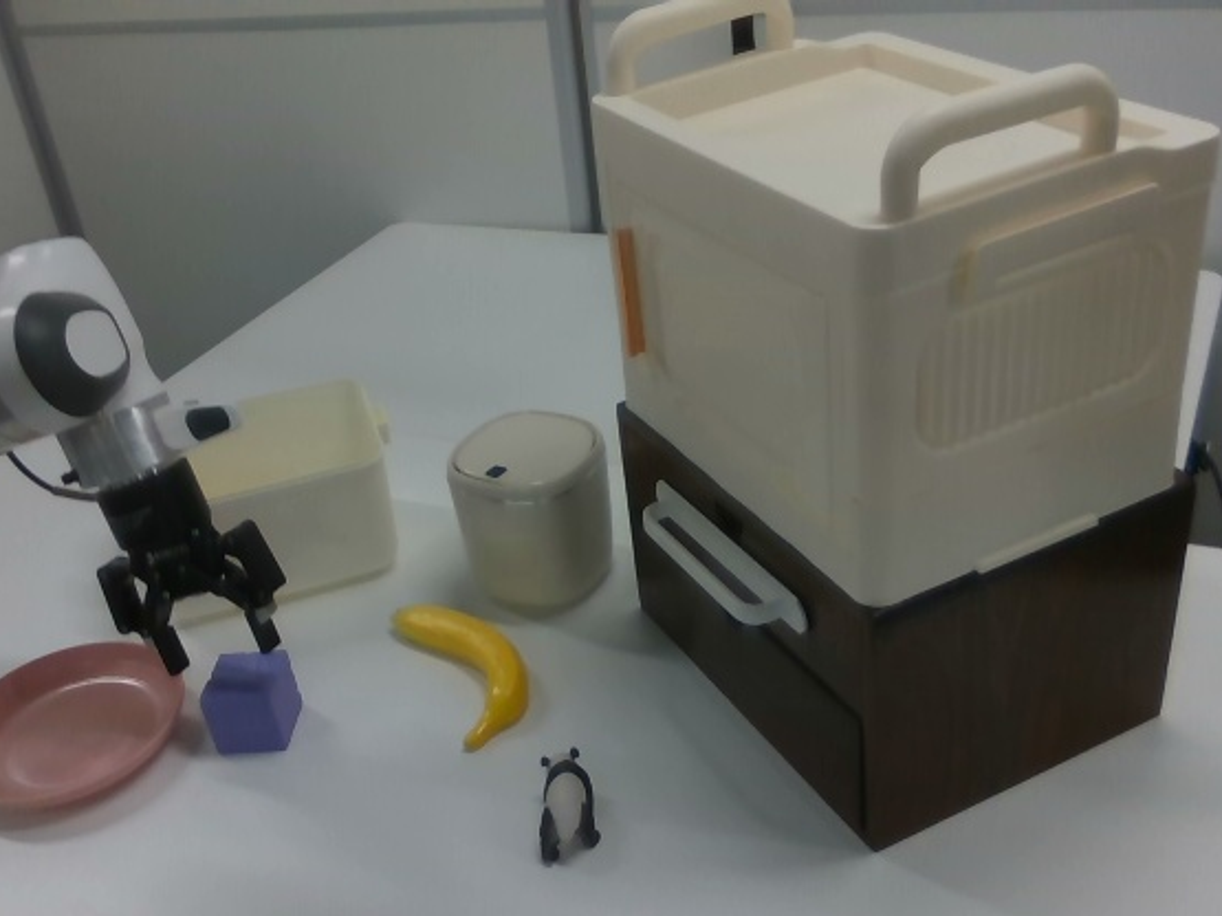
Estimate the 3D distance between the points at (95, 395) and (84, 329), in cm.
4.6
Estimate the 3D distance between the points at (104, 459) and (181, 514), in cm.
7.0
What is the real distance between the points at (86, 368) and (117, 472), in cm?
10.9
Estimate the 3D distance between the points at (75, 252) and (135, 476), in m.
0.169
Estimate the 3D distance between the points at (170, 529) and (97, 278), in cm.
19.3
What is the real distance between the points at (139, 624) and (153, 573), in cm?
6.2
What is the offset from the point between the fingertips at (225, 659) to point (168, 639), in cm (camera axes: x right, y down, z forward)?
-4.9, -1.5, 0.9
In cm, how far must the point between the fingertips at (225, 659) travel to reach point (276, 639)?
5.5
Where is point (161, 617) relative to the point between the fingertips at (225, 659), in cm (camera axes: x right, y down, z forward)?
-5.5, -3.3, 1.0
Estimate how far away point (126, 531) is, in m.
1.018
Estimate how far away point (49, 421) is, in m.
0.906
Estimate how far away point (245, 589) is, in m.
1.061
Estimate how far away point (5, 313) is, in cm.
89.0
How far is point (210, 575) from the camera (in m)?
1.039
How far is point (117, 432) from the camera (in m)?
0.989
